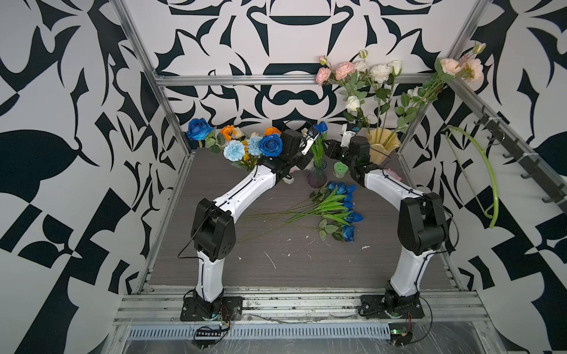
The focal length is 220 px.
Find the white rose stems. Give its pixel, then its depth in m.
(375, 80), 0.895 m
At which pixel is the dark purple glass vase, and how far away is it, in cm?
(317, 177), 103.3 cm
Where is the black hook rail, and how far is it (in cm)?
(534, 169), 56.1 cm
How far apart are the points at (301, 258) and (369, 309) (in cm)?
27.7
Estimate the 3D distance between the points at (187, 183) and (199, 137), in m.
0.52
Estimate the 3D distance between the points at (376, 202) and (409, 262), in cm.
50.8
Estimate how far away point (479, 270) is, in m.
0.78
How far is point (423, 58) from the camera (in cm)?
91.5
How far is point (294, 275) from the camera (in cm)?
82.8
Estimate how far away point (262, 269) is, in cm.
84.8
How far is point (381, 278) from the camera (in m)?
0.82
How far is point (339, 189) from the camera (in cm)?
96.7
